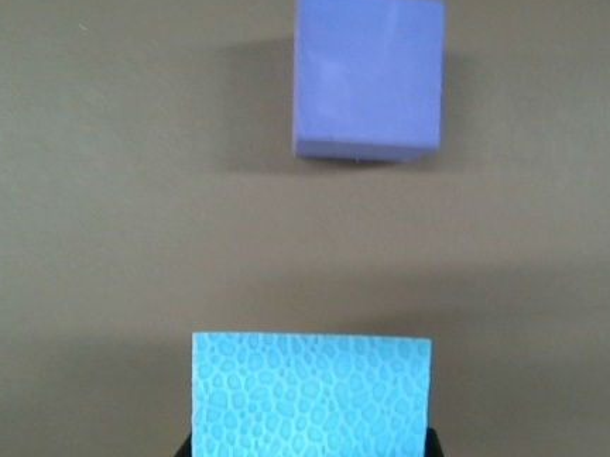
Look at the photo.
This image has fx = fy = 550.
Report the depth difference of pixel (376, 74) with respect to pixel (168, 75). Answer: -5.3cm
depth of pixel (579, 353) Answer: 28.8cm
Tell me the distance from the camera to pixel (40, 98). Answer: 27.4cm
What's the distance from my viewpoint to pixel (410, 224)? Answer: 28.3cm
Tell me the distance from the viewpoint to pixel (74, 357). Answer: 27.6cm
